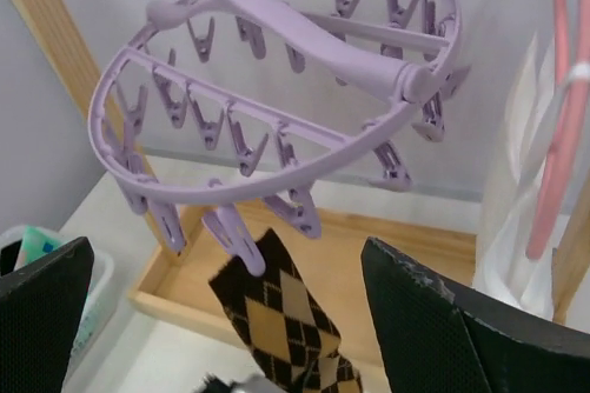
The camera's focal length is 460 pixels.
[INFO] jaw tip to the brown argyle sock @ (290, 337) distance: 8.7 inches
